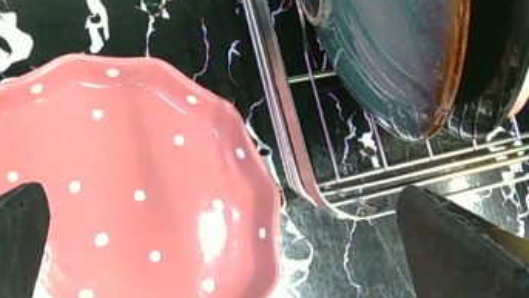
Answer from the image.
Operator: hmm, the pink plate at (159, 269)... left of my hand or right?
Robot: The side of the gripper that the pink plate at (159, 269) is on is the left.
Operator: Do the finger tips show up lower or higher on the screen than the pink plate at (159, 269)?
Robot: In the image, the finger tips appear higher than the pink plate at (159, 269).
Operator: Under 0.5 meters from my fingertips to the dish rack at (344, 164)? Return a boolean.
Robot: true
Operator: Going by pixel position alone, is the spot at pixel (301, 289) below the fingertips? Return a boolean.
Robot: True.
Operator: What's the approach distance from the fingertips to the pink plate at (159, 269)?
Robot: Along where the gripper points, the separation between its tips and the pink plate at (159, 269) is 0.072 meters.
